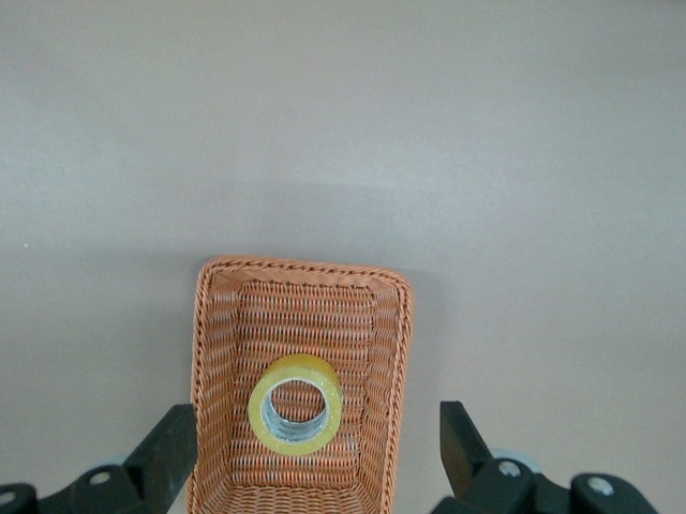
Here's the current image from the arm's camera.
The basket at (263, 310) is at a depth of 52.3 centimetres.
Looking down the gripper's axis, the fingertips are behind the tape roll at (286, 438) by 30.8 centimetres.
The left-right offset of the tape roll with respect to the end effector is 5.6 centimetres left.
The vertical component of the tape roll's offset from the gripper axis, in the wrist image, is 19.1 centimetres down.
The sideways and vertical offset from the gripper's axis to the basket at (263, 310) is 9.0 centimetres left and 4.7 centimetres down.
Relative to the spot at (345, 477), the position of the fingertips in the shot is higher.
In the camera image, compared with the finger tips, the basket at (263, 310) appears higher.
